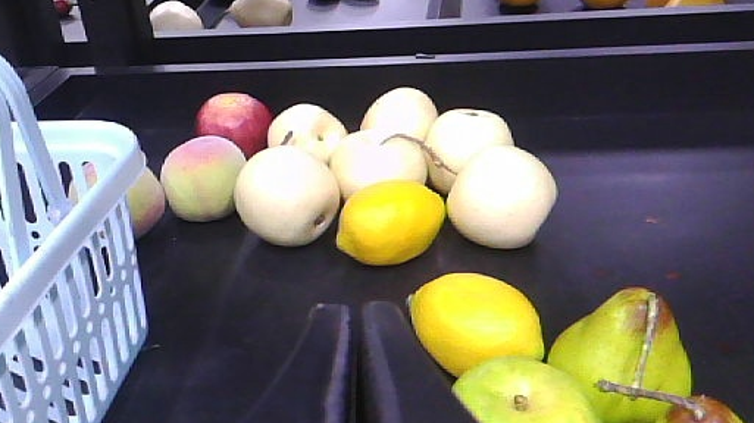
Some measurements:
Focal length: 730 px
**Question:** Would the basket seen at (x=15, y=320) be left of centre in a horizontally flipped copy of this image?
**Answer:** no

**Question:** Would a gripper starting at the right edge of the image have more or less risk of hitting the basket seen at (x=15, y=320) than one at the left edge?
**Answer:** less

